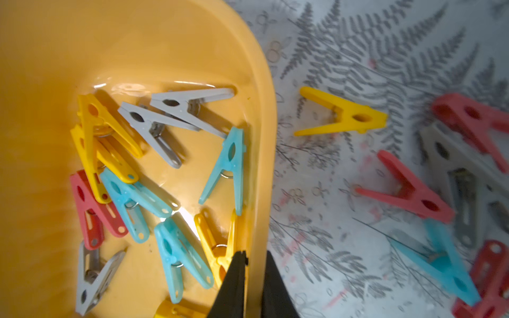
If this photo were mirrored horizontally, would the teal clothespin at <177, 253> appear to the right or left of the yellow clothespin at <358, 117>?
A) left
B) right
B
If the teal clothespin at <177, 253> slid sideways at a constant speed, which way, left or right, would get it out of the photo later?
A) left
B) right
B
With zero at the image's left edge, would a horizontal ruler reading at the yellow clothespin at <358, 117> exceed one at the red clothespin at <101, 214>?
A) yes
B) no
A
